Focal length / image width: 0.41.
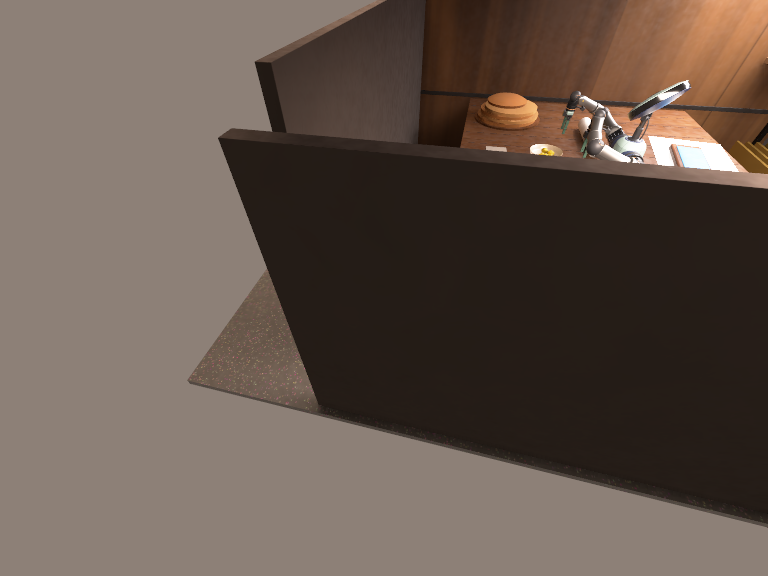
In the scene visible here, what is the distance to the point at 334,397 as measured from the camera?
78.25 inches

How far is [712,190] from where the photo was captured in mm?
700

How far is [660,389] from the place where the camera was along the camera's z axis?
120.3 cm

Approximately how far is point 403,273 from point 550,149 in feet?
8.09

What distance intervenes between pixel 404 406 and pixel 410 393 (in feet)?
0.57

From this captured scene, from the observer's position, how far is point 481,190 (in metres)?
0.83

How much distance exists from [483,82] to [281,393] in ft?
12.55

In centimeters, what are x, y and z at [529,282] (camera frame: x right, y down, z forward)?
(44.0, -1.7, 99.7)

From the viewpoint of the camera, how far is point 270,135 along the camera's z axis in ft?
2.97

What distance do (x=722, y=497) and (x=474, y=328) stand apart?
1744 millimetres

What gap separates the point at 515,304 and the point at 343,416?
56.40 inches

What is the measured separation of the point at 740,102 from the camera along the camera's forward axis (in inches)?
129.98

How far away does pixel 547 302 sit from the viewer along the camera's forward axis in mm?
1037

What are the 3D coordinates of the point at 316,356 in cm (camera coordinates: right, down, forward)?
(-34.2, 34.7, 166.9)

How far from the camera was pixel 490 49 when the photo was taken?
3484 mm

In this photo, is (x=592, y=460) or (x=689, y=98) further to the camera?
(x=689, y=98)

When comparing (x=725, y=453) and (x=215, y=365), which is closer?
(x=725, y=453)

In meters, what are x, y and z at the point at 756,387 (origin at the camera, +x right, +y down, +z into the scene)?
(1.219, 0.326, 1.079)

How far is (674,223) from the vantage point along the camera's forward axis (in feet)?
2.52

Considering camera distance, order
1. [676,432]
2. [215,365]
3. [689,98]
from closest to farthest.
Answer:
1. [676,432]
2. [215,365]
3. [689,98]

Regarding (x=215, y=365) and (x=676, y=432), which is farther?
(x=215, y=365)

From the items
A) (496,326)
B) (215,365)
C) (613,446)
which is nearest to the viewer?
(496,326)

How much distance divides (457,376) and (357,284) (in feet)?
2.15
